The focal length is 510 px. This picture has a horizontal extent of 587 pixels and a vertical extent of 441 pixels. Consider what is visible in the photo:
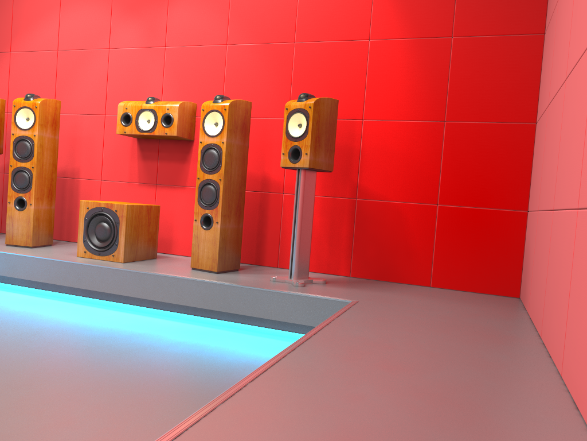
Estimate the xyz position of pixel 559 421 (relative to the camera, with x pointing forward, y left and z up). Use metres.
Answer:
(1.18, -0.62, -0.47)

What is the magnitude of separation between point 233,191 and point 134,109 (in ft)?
3.48

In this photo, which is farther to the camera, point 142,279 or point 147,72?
point 147,72

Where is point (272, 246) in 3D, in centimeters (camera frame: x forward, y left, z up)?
(343, 15, -17)

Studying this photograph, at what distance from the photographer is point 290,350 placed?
1.56 metres

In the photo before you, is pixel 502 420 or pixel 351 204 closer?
pixel 502 420

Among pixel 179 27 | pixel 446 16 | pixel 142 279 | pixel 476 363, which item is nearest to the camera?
pixel 476 363

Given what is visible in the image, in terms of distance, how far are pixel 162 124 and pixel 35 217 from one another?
1080mm

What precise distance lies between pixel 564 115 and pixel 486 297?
1277 mm

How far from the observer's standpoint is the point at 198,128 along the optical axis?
3.61 metres

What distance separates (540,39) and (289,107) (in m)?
1.47

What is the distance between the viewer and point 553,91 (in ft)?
7.46

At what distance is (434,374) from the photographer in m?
1.45

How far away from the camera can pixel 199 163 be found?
3034 millimetres

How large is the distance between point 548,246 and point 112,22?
3.41 meters

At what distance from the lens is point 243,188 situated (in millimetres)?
3120

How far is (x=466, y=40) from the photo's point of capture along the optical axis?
3.00 m

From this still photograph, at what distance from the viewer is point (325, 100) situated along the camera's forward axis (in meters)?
2.79

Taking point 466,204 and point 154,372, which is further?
point 466,204

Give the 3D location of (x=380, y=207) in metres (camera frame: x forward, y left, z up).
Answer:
(3.18, -0.54, 0.08)

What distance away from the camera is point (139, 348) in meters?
2.27

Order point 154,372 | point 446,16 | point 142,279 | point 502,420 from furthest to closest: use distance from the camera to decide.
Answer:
point 446,16 → point 142,279 → point 154,372 → point 502,420

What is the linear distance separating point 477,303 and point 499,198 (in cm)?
67
